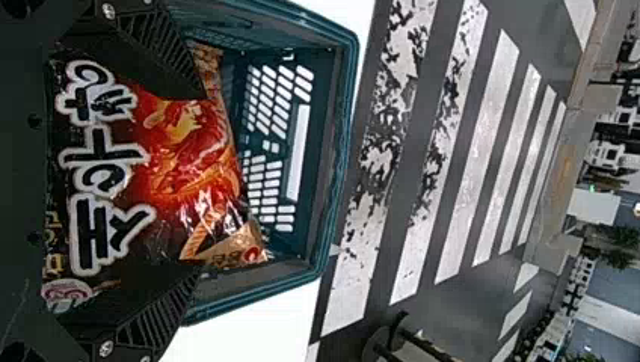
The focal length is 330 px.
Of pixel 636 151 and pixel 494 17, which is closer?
pixel 494 17

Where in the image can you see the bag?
(196,162)

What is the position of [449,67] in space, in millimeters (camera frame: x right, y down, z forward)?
(862, -753, 2180)

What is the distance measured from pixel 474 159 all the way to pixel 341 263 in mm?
1738

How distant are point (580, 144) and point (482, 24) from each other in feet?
16.86

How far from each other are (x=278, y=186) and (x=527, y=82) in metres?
3.91

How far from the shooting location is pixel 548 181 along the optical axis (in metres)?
5.37

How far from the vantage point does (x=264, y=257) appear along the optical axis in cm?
27.6

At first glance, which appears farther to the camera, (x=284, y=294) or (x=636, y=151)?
(x=636, y=151)

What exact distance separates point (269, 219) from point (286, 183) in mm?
42

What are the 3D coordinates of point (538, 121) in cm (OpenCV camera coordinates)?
(272.2, -72.7, 405.6)

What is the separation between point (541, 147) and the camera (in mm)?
4461

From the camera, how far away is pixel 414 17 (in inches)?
70.24

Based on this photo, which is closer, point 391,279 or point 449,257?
point 391,279

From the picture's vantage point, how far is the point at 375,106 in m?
1.74

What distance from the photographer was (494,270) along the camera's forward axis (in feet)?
14.38

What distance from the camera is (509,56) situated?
2.89 m

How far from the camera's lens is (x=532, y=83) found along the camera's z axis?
3.50m
